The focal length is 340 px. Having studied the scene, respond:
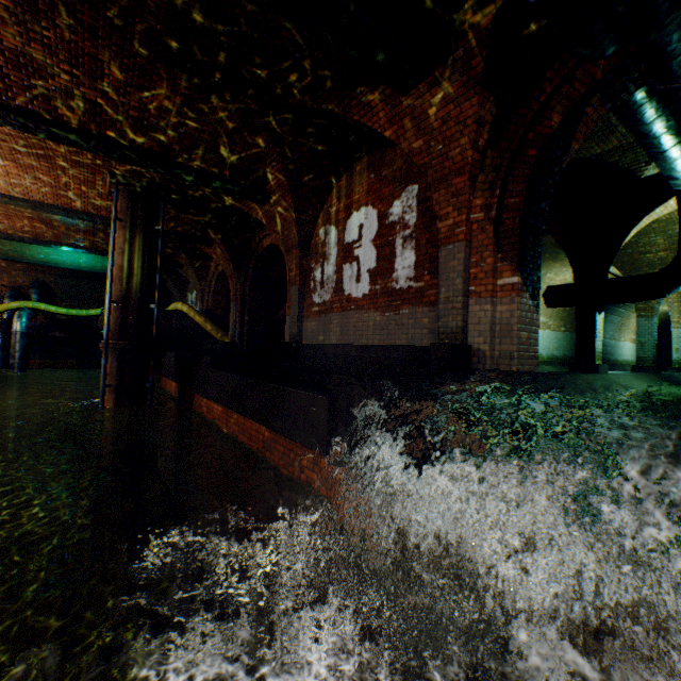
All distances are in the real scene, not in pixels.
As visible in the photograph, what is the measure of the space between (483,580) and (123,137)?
876cm

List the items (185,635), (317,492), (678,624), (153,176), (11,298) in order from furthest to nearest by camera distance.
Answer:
(11,298) → (153,176) → (185,635) → (317,492) → (678,624)

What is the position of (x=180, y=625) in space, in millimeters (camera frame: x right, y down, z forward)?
(-2989, 5313, 6355)

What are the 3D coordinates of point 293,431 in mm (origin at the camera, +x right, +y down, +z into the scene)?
(-636, 1222, 4574)

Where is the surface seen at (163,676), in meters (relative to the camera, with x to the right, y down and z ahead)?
(-2.85, 5.40, 5.47)

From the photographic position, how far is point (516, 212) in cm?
465

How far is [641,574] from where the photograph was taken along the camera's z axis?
1812mm

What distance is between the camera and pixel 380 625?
3.17 meters

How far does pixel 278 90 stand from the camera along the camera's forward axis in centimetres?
558

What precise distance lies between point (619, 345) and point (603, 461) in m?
27.9

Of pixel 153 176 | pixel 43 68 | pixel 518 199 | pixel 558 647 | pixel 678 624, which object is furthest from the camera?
pixel 153 176

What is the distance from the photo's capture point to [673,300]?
1424cm

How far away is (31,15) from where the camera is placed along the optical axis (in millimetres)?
4477

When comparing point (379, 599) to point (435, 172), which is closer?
point (379, 599)

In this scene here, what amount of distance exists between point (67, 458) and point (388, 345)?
18.3m

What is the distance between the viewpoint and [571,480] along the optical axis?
2.60m

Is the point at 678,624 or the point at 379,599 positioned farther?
the point at 379,599

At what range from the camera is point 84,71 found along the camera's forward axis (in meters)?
5.31

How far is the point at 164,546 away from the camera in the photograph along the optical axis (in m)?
8.69

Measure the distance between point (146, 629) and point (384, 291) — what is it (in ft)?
25.8

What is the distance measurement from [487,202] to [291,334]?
593cm

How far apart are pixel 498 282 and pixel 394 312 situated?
202 centimetres

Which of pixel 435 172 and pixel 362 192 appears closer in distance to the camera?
pixel 435 172
